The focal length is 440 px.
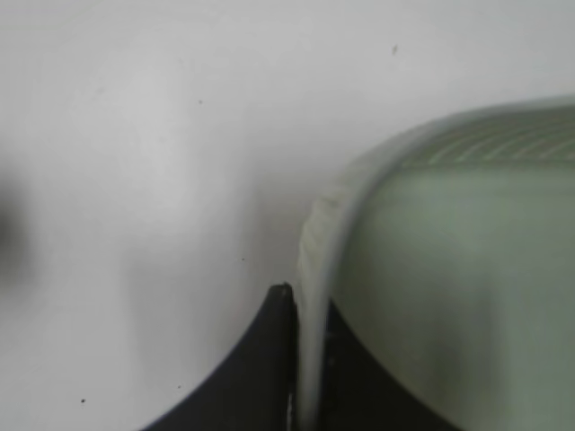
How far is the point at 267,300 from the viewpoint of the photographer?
10.8 cm

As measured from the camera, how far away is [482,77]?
192 mm

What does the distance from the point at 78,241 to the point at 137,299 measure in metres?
0.03

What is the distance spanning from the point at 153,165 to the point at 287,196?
0.191 feet

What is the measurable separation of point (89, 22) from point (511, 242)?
188 mm

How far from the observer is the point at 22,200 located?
0.18 metres

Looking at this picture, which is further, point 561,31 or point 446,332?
point 561,31

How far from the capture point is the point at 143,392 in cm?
19.4

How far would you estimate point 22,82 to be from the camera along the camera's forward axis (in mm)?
180

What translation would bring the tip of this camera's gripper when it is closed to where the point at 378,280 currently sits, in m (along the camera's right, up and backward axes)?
(0.031, 0.004, -0.044)

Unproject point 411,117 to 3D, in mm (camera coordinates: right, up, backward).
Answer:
(53, 37, -191)

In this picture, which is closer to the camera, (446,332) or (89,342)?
(446,332)

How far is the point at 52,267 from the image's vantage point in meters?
0.19

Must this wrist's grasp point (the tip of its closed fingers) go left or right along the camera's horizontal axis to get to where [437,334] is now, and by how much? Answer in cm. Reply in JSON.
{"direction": "right", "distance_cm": 5.4}

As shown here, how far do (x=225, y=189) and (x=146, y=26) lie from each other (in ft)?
0.24

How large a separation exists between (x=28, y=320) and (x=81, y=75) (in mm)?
105

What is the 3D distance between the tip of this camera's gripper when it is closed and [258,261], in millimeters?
75

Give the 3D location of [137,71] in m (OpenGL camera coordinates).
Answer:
(-0.063, 0.054, -0.183)

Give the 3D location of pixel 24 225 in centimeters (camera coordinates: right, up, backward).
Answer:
(-11.0, -0.9, -18.5)

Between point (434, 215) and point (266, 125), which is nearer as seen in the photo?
point (434, 215)

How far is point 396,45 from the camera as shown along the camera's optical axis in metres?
0.19

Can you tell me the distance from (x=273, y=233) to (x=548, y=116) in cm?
12.9

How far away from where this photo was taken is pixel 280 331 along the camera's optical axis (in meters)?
0.09

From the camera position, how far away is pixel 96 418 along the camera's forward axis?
0.636 feet

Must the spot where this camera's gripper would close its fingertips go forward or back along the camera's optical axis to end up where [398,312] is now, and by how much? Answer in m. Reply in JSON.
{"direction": "forward", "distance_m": 0.045}
